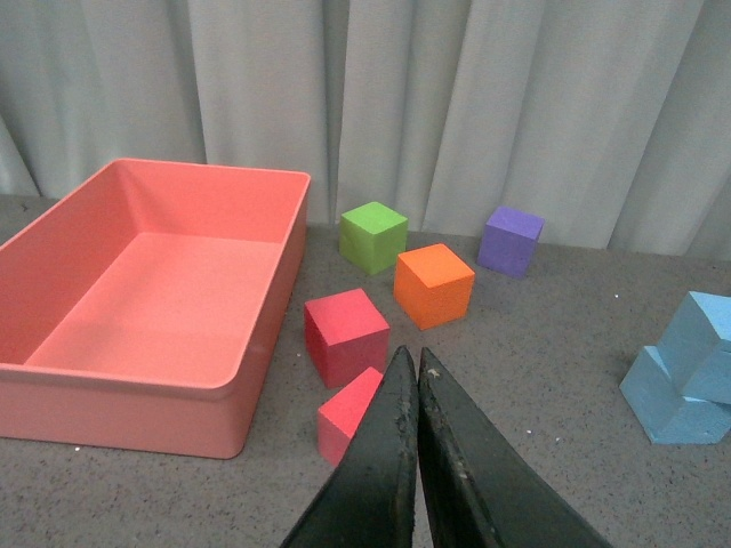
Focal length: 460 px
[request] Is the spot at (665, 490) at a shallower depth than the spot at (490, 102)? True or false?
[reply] true
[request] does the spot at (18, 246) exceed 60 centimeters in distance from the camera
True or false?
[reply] false
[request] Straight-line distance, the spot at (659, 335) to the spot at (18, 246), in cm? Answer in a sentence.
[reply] The 3D distance between the spot at (659, 335) and the spot at (18, 246) comes to 65.5 centimeters.
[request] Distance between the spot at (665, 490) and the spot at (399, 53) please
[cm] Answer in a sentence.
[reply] Between the spot at (665, 490) and the spot at (399, 53), the distance is 49.3 centimeters.
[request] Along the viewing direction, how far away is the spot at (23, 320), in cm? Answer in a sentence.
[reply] The spot at (23, 320) lies at roughly 41.4 centimeters from the camera.
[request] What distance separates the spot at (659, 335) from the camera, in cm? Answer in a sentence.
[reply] The distance between the lens and the spot at (659, 335) is 50.7 centimeters.
